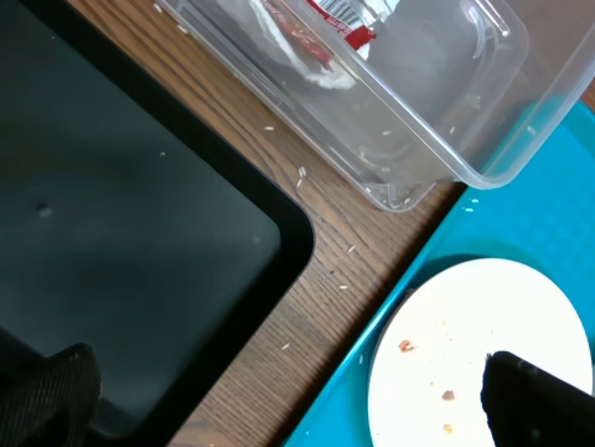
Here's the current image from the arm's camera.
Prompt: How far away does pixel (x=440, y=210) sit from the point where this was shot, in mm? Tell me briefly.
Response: The camera sees pixel (x=440, y=210) at a depth of 304 millimetres.

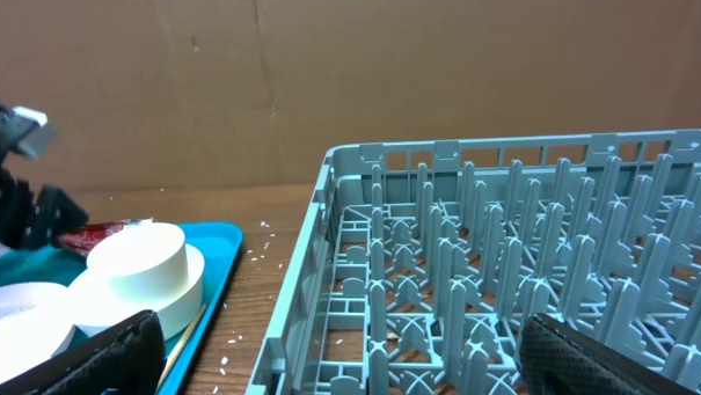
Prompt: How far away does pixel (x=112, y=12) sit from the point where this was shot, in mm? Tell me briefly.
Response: The camera sees pixel (x=112, y=12) at a depth of 535 millimetres.

